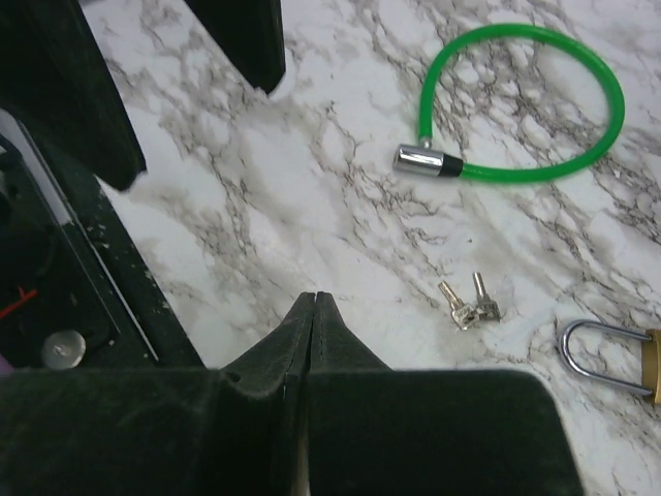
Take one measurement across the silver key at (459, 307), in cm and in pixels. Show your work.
Real size: about 4.1 cm
Opposite edges: (442, 281), (471, 325)
Size in the image = sqrt((471 - 442)^2 + (325 - 281)^2) = 53 px
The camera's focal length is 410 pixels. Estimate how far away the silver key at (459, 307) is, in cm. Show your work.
Depth = focal length * real size / size in the image = 410 * 4.1 / 53 = 31.7 cm
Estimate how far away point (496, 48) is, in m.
0.431
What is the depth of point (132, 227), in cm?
33.4
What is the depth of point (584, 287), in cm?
33.5
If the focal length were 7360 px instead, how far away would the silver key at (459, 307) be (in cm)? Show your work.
Depth = focal length * real size / size in the image = 7360 * 4.1 / 53 = 569.4 cm
